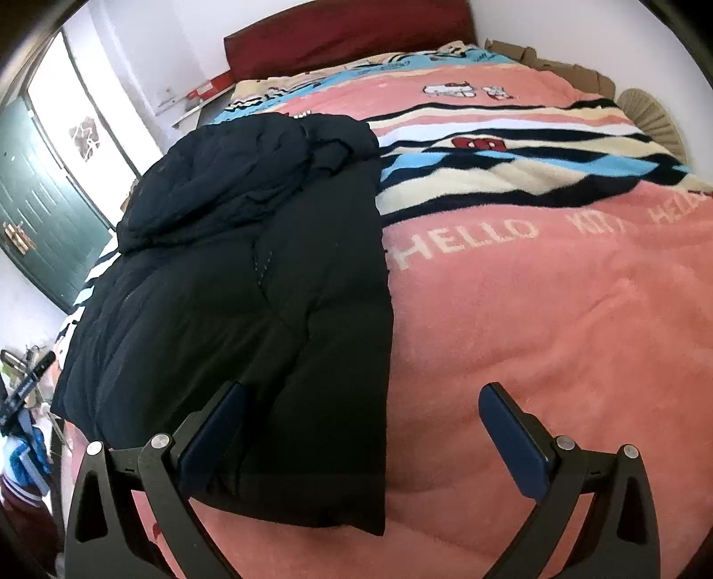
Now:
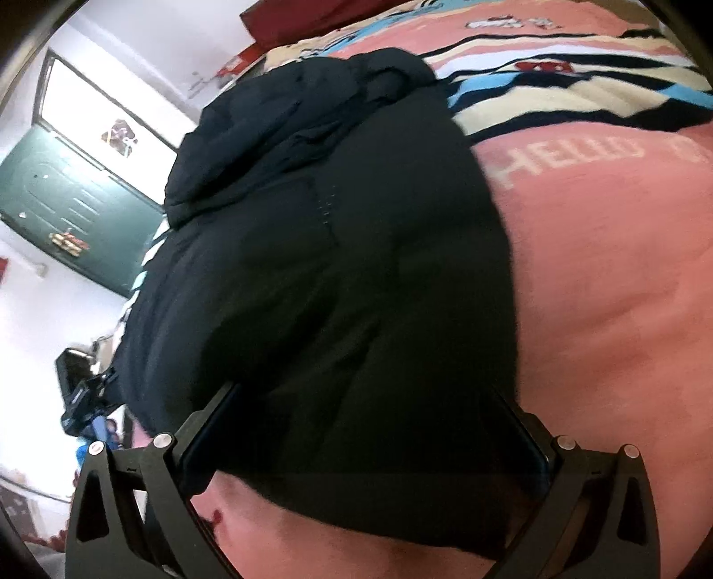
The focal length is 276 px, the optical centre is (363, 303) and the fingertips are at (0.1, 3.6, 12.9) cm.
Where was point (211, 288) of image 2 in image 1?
[167, 324]
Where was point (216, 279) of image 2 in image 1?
[171, 318]
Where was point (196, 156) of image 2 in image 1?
[160, 198]
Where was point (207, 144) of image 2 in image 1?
[171, 190]
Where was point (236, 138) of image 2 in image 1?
[197, 191]
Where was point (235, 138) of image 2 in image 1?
[196, 190]
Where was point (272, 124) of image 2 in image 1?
[229, 183]
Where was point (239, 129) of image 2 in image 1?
[201, 182]
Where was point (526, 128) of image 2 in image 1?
[436, 212]
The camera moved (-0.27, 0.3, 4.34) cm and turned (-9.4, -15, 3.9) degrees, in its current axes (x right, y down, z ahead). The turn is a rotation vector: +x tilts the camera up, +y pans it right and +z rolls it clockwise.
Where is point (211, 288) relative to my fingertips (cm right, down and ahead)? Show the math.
Match in image 1: (167, 324)
Lens distortion: too large to triangulate
Depth ≈ 13.5 cm
Right of the camera ≈ -8.4 cm
Down from the camera ≈ -0.8 cm
Offset = (right, down, depth) − fingertips = (-8.4, -0.8, 13.5) − (0.1, 3.6, 12.9) = (-8.5, -4.4, 0.6) cm
Between the fingers? no
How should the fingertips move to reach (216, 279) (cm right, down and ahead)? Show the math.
Match in image 1: (171, 318)
Lens distortion: too large to triangulate
Depth ≈ 13.8 cm
Right of the camera ≈ -8.2 cm
Down from the camera ≈ -1.3 cm
Offset = (right, down, depth) − fingertips = (-8.2, -1.3, 13.8) − (0.1, 3.6, 12.9) = (-8.3, -4.9, 0.9) cm
Between the fingers? no
